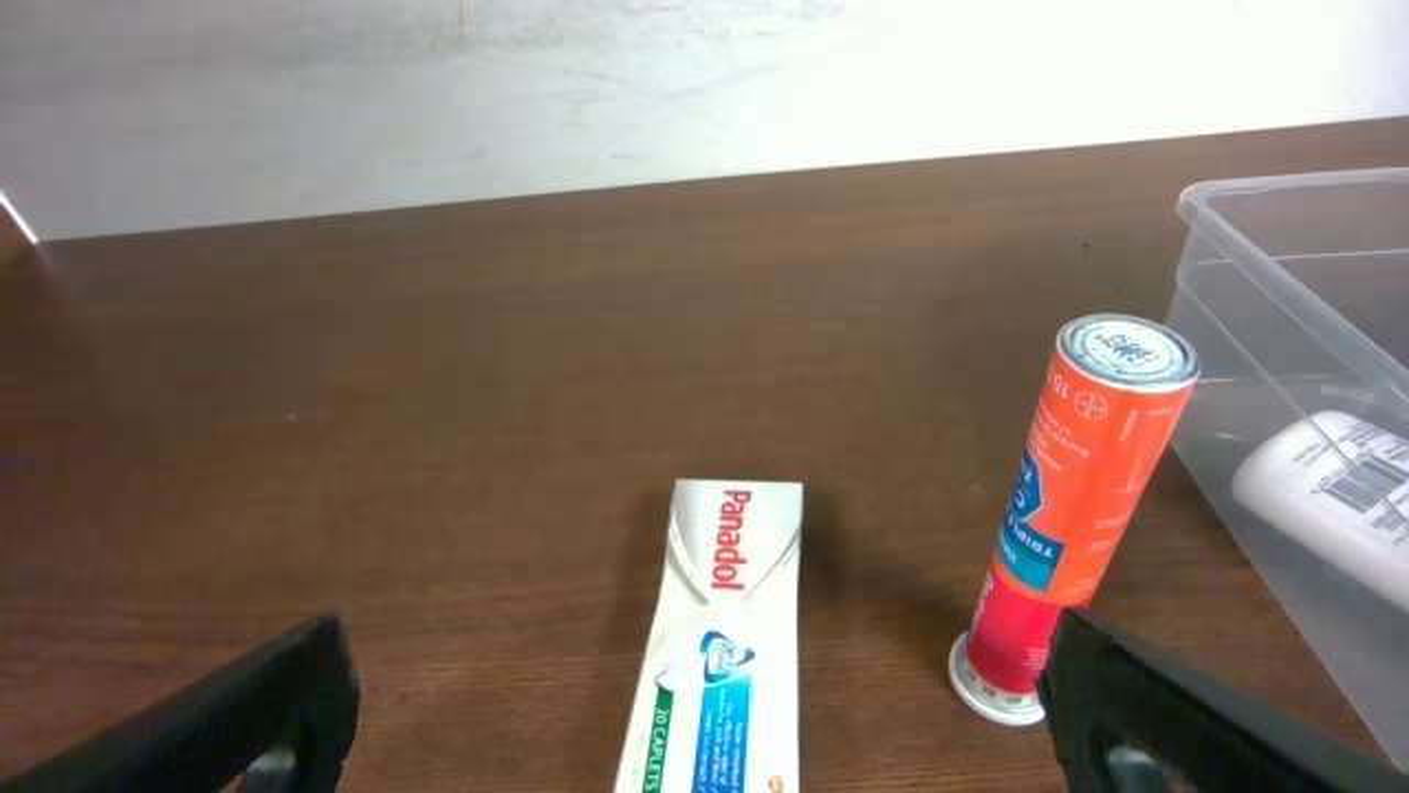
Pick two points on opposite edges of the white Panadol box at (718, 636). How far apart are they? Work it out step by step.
Actual span ≈ 4.6 cm
Opposite edges: (650, 636), (795, 638)
Span in the image = sqrt((795 - 650)^2 + (638 - 636)^2) = 145 px
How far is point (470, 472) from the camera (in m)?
0.34
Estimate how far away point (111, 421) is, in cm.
39.4
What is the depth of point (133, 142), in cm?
55.8
